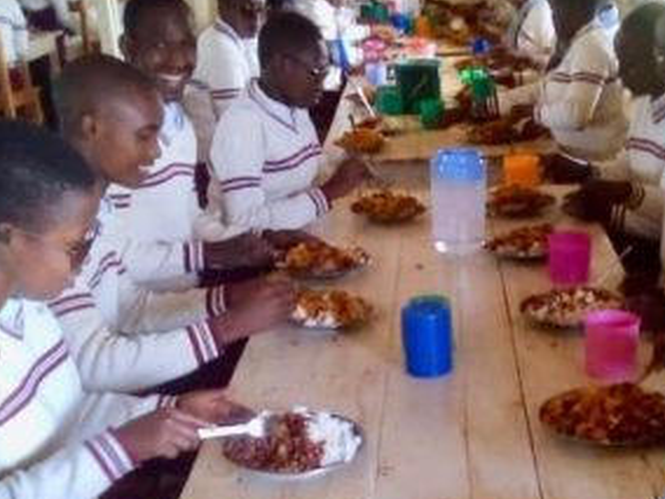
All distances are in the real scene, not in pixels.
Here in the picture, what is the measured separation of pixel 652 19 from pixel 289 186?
4.11 feet

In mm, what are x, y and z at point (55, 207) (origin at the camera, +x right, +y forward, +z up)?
(-426, 1754, 61)

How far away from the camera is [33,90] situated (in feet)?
22.3

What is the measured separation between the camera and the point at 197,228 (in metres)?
3.10

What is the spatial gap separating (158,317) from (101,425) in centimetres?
59

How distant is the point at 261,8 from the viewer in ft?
16.9

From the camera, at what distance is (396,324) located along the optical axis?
2144mm

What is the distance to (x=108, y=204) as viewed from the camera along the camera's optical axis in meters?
2.60

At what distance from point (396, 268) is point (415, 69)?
6.26ft

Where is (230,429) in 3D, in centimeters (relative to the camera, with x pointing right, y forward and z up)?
(-15, 165, -28)

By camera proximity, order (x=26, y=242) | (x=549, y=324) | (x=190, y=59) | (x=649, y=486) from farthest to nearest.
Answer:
(x=190, y=59) > (x=549, y=324) > (x=26, y=242) > (x=649, y=486)

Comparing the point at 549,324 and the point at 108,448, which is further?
the point at 549,324

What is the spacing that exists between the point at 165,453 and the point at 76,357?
1.77 feet

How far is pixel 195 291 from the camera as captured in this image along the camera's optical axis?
8.62 ft

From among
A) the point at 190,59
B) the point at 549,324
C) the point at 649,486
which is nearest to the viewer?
the point at 649,486

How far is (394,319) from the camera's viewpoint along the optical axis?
2.17 m

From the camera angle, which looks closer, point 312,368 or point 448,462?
point 448,462

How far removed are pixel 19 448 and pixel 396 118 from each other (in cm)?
281

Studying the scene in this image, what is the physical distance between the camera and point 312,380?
189 cm

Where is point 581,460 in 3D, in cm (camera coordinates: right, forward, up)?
(37, 153, -31)

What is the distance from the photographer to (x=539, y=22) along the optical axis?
587cm

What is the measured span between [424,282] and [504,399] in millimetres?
684

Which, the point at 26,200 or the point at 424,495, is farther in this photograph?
the point at 26,200
